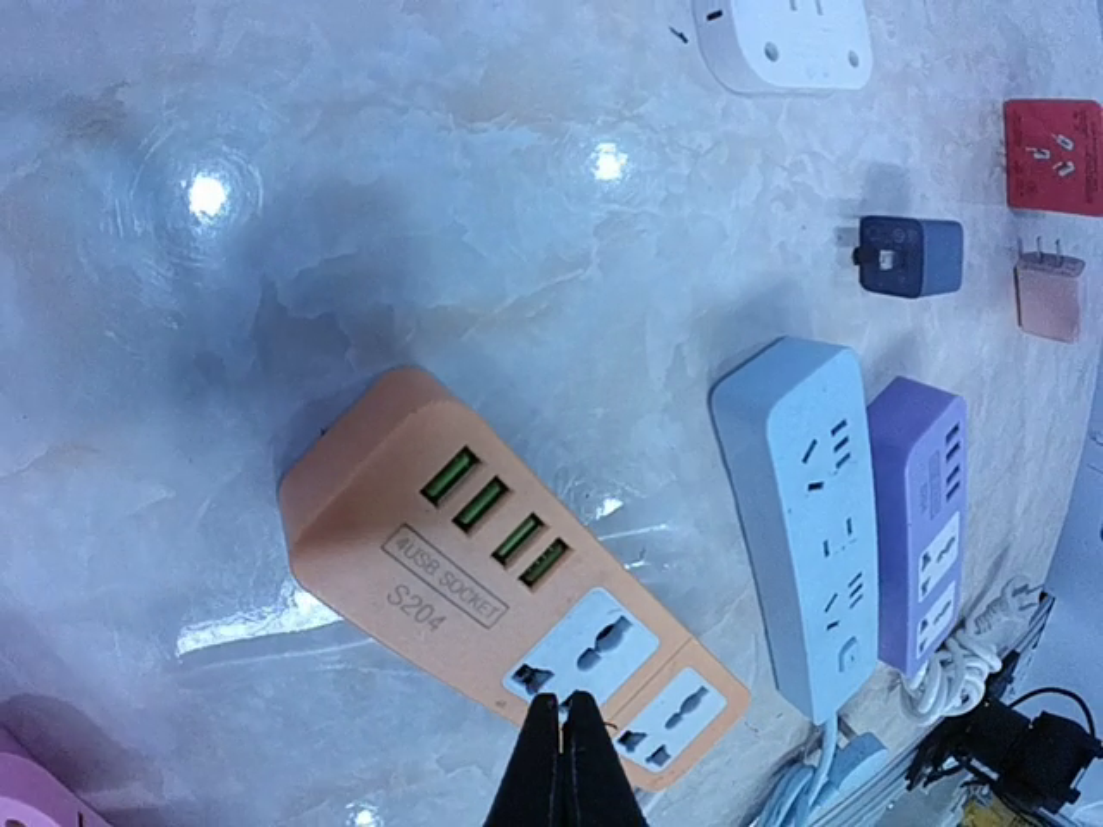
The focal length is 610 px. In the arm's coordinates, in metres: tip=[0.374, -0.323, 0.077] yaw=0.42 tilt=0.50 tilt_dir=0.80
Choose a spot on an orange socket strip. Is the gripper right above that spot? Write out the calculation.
Orange socket strip: pixel (431, 538)
Spot straight below the gripper: (481, 611)
Offset right in the image ≈ -0.009 m
Offset up in the image ≈ 0.019 m
Image right, in the arm's axes = (cos(yaw), sin(yaw)) = (cos(0.42), sin(0.42)) = (0.913, 0.408)
Image up, in the arm's axes = (-sin(yaw), cos(yaw)) = (-0.408, 0.913)
Move = offset right × image right + offset up × image up = -0.009 × (0.913, 0.408) + 0.019 × (-0.408, 0.913) = (-0.016, 0.014) m
New position = tip + move = (0.374, -0.323) + (-0.016, 0.014) = (0.358, -0.309) m
Distance to move = √((-0.016)² + 0.014²) = 0.021 m
Lined up (within 0.02 m)? 0.021 ≥ 0.02, so no
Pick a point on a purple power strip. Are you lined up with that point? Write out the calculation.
Purple power strip: pixel (917, 421)
Spot straight below the gripper: (481, 611)
Offset right in the image ≈ 0.177 m
Offset up in the image ≈ 0.013 m
Image right, in the arm's axes = (cos(yaw), sin(yaw)) = (cos(0.42), sin(0.42)) = (0.913, 0.408)
Image up, in the arm's axes = (-sin(yaw), cos(yaw)) = (-0.408, 0.913)
Move = offset right × image right + offset up × image up = 0.177 × (0.913, 0.408) + 0.013 × (-0.408, 0.913) = (0.156, 0.084) m
New position = tip + move = (0.374, -0.323) + (0.156, 0.084) = (0.530, -0.239) m
Distance to move = √(0.156² + 0.084²) = 0.177 m
Lined up (within 0.02 m)? 0.177 ≥ 0.02, so no
